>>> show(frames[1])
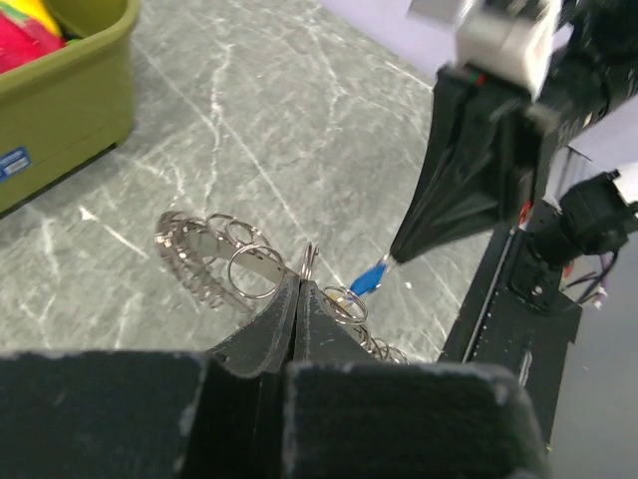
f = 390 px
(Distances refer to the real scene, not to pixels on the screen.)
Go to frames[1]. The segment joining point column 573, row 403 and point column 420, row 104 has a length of 20 inches.
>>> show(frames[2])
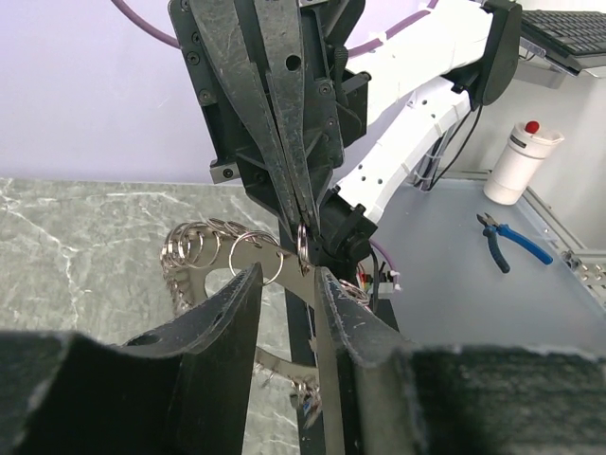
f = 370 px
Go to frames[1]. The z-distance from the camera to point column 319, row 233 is 20 inches.
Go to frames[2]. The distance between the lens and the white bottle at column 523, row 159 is 29 inches.
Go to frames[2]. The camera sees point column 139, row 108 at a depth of 26 inches.
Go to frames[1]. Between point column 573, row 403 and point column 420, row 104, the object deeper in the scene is point column 420, row 104.
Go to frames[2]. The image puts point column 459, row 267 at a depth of 25 inches.
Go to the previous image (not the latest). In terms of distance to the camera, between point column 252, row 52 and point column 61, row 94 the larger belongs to point column 252, row 52.
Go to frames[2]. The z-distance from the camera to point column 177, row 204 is 27 inches.
